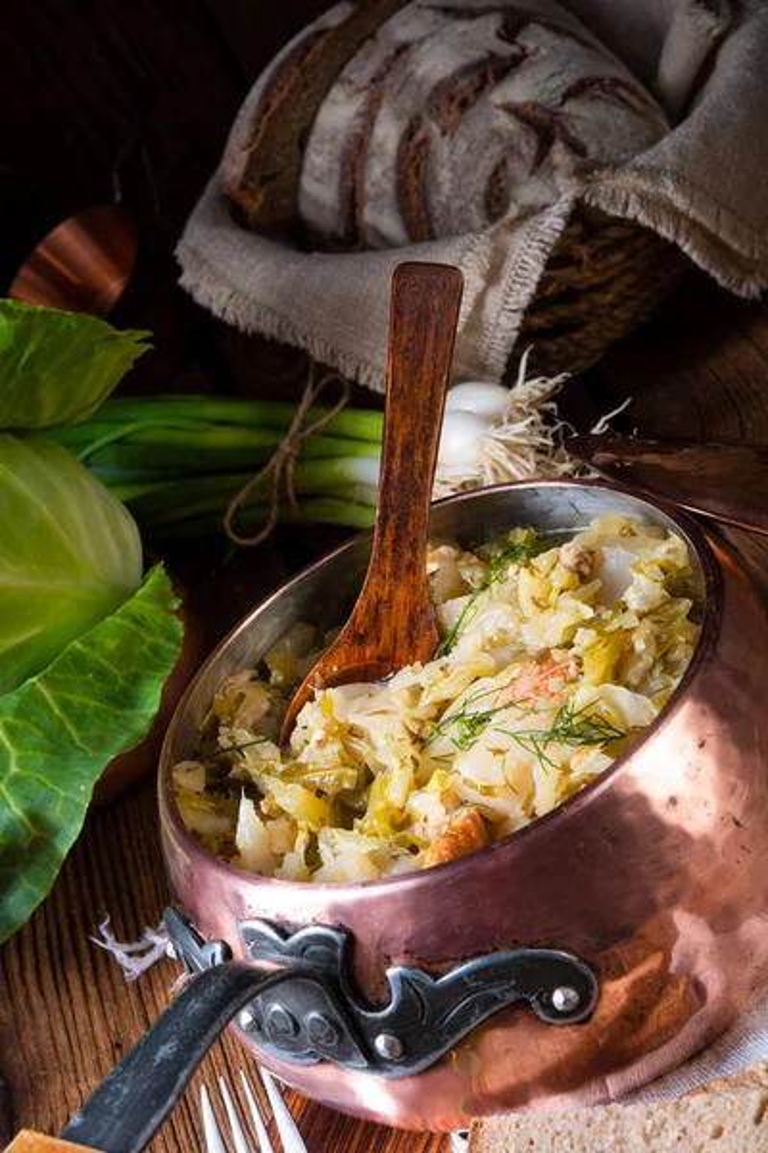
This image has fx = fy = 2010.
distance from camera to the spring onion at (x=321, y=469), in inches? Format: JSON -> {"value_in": 36.9}
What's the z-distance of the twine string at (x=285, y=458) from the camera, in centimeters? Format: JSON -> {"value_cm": 93.7}
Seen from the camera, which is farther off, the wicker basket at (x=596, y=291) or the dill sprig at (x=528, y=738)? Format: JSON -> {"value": "wicker basket"}
